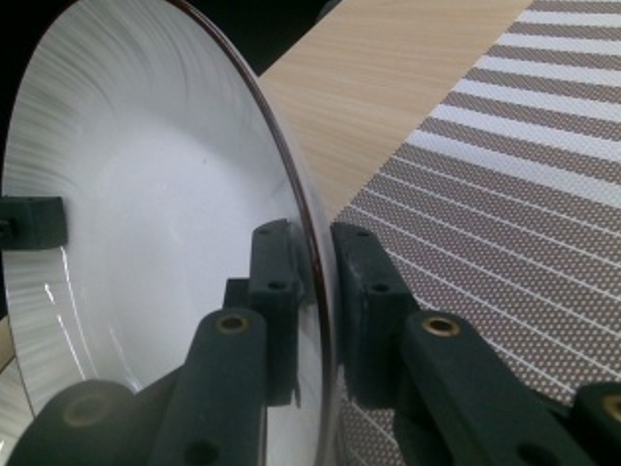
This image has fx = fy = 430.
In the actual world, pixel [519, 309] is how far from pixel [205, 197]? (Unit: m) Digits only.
0.126

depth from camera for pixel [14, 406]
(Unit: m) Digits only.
0.190

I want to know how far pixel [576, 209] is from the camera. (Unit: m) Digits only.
0.187

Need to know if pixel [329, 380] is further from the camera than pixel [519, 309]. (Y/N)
N

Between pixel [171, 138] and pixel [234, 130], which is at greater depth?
pixel [171, 138]

